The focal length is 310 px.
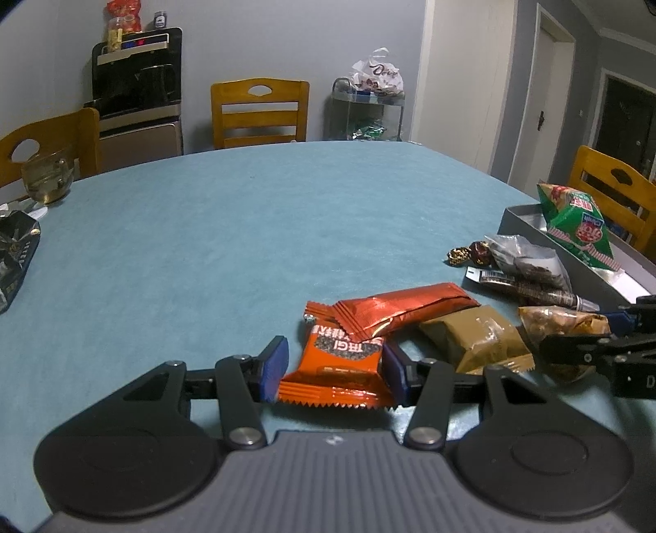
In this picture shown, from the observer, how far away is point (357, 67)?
1.244 meters

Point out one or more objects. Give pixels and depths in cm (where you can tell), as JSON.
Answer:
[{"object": "blue table", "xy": [205, 246], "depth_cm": 26.1}, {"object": "glass cup", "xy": [47, 183]}, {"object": "tan packet", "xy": [476, 340], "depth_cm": 15.0}, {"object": "small orange snack packet", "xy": [340, 361], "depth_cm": 14.0}, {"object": "long red-orange bar", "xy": [404, 310], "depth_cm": 17.6}]

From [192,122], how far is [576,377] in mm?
1537

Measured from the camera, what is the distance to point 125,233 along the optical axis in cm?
27.1

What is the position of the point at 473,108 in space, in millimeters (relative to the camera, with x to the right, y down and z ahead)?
(1050, -1236, 1869)

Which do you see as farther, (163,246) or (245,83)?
(245,83)

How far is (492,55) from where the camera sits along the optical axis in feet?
5.356

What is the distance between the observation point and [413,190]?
0.423 m

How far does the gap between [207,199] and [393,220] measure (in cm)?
22.4

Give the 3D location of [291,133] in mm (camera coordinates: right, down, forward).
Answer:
(-199, -674, 1357)

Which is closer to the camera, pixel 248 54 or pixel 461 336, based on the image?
pixel 461 336

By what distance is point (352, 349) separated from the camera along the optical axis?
0.484ft

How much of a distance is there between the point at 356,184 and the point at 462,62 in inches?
77.90

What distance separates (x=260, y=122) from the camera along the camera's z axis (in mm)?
1203

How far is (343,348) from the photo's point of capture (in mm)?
148

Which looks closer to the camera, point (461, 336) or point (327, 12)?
point (461, 336)

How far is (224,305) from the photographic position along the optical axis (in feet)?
0.662

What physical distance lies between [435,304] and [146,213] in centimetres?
32.8
